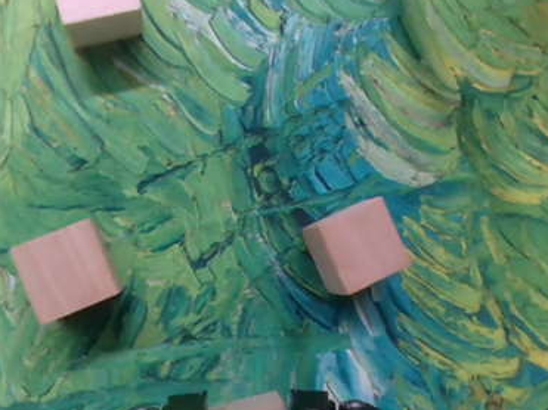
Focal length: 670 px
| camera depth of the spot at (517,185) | 30.5 centimetres |
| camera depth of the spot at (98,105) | 27.7 centimetres |
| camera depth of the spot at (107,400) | 26.7 centimetres |
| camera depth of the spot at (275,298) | 28.3 centimetres |
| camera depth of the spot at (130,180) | 27.7 centimetres |
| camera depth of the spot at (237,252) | 28.2 centimetres |
